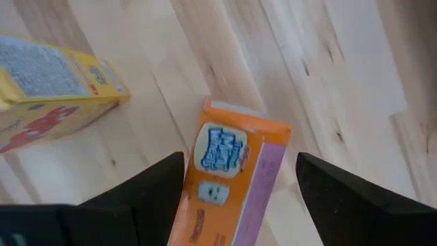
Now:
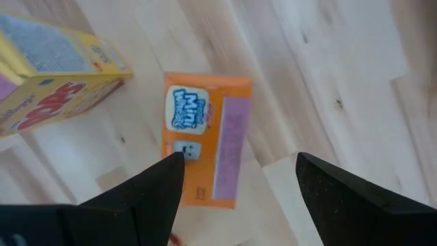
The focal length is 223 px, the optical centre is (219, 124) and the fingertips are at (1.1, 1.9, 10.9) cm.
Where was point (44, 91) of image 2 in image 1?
[33, 115]
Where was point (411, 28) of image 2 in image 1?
[409, 65]
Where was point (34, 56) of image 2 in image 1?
[25, 79]
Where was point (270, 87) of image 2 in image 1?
[270, 116]
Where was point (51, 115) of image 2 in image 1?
[38, 137]
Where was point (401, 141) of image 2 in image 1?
[401, 179]
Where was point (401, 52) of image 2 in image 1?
[400, 88]
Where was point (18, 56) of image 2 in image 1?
[6, 80]
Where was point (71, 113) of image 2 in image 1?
[60, 134]
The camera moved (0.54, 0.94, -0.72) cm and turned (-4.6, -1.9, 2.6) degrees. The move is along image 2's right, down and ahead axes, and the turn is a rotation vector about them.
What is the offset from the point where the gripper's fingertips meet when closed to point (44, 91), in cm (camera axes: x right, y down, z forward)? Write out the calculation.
Match in image 1: (33, 115)
Lens distortion: small
Corrected for the turn = (33, 115) rotated by (4.6, 1.9, -2.6) degrees = (44, 106)
Disparity in y = 106 - 91 = 15 px
Pixels from centre = 106 - 124 = -18 px
Depth = (focal length * move down - pixels from centre * move ahead) / disparity = (223 * 0.94 - (-18) * (-0.72)) / 15 = (209.62 - 12.96) / 15 = 196.66 / 15 = 13.1 cm
Right of the camera ~ -10.5 cm
Down from the camera ~ -1.9 cm
Offset = (right, down, depth) - fingertips = (-10.5, -1.9, 13.1) - (1.1, 1.9, 10.9) = (-11.6, -3.8, 2.2) cm
Between the fingers? no
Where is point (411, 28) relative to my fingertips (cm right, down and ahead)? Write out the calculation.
Match in image 1: (409, 65)
Lens distortion: small
Corrected for the turn = (409, 65) rotated by (4.6, 1.9, -2.6) degrees = (424, 34)
Disparity in x = 424 - 411 = 13 px
Pixels from centre = 424 - 219 = 205 px
Depth = (focal length * move right - pixels from centre * move ahead) / disparity = (223 * 0.54 - 205 * (-0.72)) / 13 = (120.42 - (-147.6)) / 13 = 268.02 / 13 = 20.6 cm
Right of the camera ~ 17.9 cm
Down from the camera ~ -9.0 cm
Offset = (right, down, depth) - fingertips = (17.9, -9.0, 20.6) - (1.1, 1.9, 10.9) = (16.8, -10.9, 9.7) cm
Between the fingers? no
